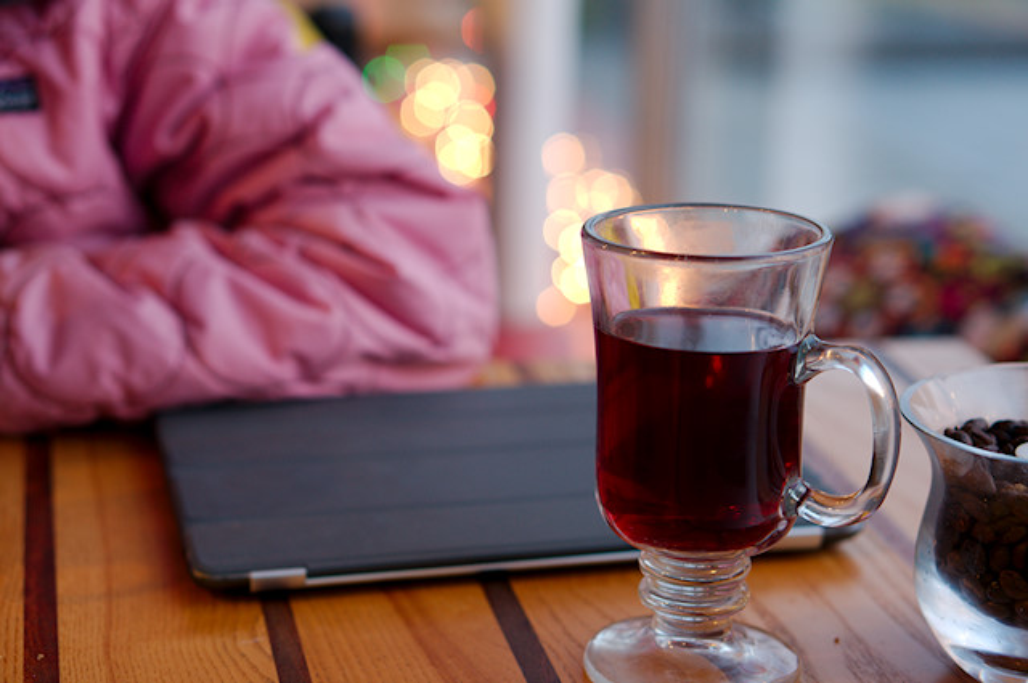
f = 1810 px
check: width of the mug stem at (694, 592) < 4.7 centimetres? yes
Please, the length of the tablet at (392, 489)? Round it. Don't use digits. twenty-four centimetres
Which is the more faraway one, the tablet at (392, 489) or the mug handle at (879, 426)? the tablet
